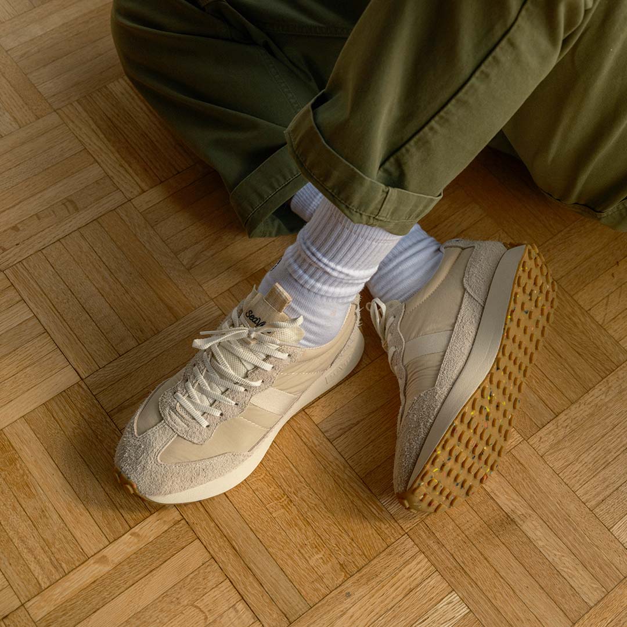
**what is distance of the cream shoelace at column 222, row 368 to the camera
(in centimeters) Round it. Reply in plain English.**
Seen from the camera, the cream shoelace at column 222, row 368 lies at a depth of 95 centimeters.

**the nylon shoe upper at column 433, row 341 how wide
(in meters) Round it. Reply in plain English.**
For the nylon shoe upper at column 433, row 341, the width is 0.10 meters.

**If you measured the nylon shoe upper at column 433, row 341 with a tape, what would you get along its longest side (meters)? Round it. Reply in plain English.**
From one end to the other, the nylon shoe upper at column 433, row 341 is roughly 0.26 meters.

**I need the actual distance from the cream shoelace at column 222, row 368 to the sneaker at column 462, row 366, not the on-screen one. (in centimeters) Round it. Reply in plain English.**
The vector from the cream shoelace at column 222, row 368 to the sneaker at column 462, row 366 has a length of 23 centimeters.

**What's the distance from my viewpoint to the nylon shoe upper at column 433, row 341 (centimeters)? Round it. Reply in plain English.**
The nylon shoe upper at column 433, row 341 sits 99 centimeters from the camera.

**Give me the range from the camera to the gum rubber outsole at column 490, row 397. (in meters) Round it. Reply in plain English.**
From the viewpoint of this photo, the gum rubber outsole at column 490, row 397 is 0.96 meters away.

